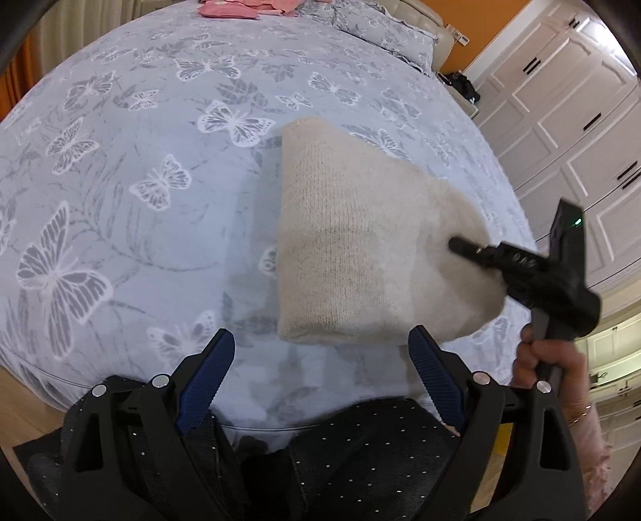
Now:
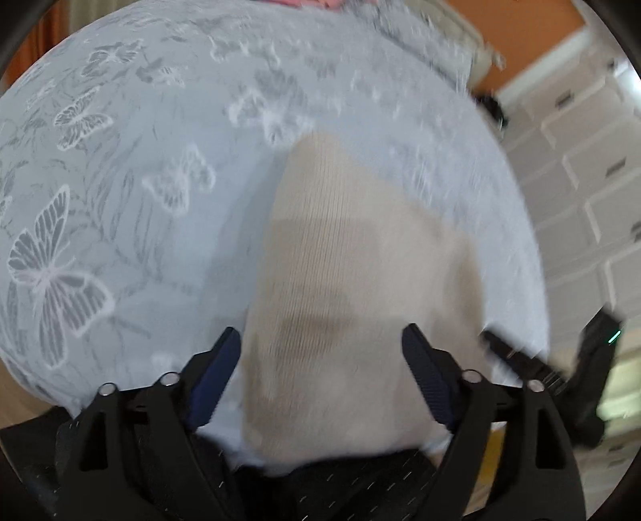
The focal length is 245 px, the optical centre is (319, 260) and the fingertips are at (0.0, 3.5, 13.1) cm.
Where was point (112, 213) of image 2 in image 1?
[107, 218]
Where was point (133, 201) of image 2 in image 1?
[123, 206]
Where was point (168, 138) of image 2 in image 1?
[147, 151]
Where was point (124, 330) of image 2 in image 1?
[122, 310]
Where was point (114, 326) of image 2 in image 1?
[113, 308]
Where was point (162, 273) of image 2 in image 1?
[152, 259]
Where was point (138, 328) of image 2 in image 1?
[135, 307]
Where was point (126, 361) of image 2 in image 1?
[125, 337]
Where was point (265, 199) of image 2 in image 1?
[234, 189]
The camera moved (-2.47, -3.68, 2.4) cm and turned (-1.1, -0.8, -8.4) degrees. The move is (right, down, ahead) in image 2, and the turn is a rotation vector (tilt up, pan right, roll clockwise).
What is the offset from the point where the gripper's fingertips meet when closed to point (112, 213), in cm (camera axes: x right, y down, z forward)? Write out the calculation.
In image 1: (107, 218)
Lens distortion: too large to triangulate
Depth by eye: about 15.6 cm
Right of the camera: about -18.3 cm
Down from the camera: about -4.1 cm
Offset = (right, down, depth) - fingertips = (-18.3, -4.1, 15.6) - (0.0, 3.5, 13.1) = (-18.3, -7.6, 2.5) cm
Between the fingers? no
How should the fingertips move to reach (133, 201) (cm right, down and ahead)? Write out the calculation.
In image 1: (123, 206)
Lens distortion: too large to triangulate
Depth by eye: about 16.8 cm
Right of the camera: about -16.7 cm
Down from the camera: about -5.3 cm
Offset = (right, down, depth) - fingertips = (-16.7, -5.3, 16.8) - (0.0, 3.5, 13.1) = (-16.7, -8.8, 3.7) cm
Between the fingers? no
